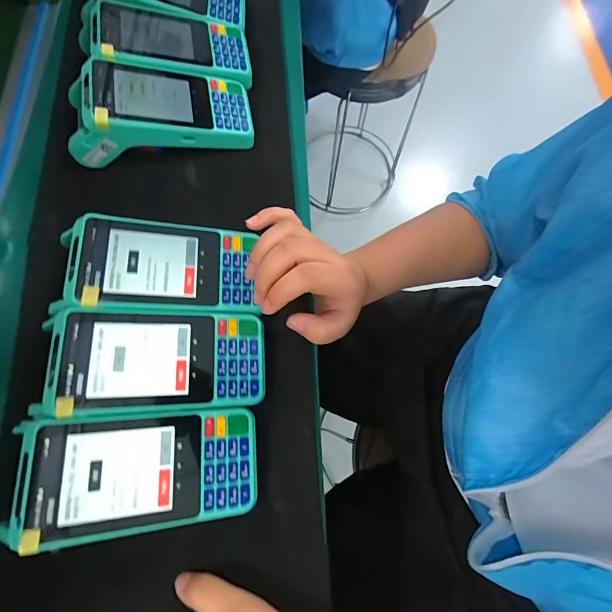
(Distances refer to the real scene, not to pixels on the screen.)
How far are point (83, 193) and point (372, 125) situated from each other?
1.306 meters

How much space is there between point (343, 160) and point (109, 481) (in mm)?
1309

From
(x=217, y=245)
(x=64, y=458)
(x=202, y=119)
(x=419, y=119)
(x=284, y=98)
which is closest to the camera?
(x=64, y=458)

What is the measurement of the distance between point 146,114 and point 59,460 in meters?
0.289

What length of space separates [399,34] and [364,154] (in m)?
0.604

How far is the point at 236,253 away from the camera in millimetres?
298

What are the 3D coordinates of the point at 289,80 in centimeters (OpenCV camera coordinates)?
(-1.9, -26.2, 40.2)

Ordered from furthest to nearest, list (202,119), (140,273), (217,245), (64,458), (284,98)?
(284,98)
(202,119)
(217,245)
(140,273)
(64,458)

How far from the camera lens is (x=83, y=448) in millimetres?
230

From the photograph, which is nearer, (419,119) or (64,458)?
(64,458)

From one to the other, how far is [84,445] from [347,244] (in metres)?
1.189

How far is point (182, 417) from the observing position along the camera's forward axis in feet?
0.829

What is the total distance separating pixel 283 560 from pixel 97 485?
143mm

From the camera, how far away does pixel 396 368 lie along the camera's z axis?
18.57 inches

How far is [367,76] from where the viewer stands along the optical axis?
0.793m

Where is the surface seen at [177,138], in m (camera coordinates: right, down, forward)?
(-0.123, -0.160, 0.331)

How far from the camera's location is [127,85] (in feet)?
1.046

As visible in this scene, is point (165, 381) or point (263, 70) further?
point (263, 70)

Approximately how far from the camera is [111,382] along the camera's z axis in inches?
9.53

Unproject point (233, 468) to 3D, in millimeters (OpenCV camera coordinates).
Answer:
(-53, 119, 253)

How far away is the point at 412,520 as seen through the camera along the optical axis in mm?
411

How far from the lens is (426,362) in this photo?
0.463 metres

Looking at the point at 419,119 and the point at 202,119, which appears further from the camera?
the point at 419,119
